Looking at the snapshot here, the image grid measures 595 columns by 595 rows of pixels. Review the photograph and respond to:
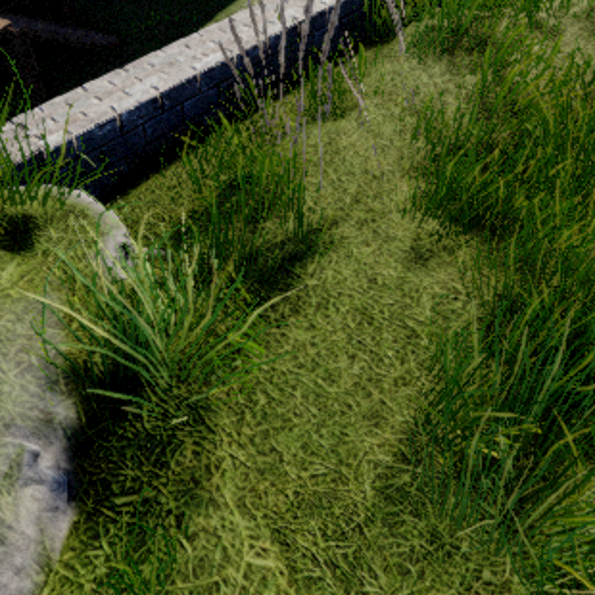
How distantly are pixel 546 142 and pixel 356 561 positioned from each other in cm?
256

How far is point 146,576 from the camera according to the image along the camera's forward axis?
2104 millimetres

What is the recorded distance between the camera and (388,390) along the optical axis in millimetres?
2726

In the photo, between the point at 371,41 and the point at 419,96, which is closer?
the point at 419,96

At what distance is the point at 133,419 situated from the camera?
8.08ft

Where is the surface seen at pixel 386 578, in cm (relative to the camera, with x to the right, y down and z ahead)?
(29, 95, 225)

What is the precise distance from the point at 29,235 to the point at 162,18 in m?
13.1

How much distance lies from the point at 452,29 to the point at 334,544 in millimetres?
4048

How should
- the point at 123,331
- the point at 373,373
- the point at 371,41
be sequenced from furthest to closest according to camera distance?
the point at 371,41 → the point at 373,373 → the point at 123,331

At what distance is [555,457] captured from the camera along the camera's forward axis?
2.57 meters

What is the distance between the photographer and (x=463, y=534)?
2364 mm

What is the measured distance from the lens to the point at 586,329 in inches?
111

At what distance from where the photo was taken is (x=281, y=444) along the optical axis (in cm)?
254

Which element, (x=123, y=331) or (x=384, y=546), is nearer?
(x=384, y=546)

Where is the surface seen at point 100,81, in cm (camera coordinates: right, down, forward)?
(-148, -162, 432)

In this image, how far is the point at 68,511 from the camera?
2194mm

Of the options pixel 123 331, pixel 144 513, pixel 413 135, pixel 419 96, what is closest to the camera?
pixel 144 513

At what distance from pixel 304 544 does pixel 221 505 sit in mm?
320

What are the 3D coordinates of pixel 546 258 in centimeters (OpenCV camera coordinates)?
(119, -21, 317)

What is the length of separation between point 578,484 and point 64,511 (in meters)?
1.78

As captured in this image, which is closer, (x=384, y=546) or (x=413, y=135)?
(x=384, y=546)

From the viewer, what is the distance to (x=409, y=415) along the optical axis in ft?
8.08

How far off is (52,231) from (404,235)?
1.83 meters
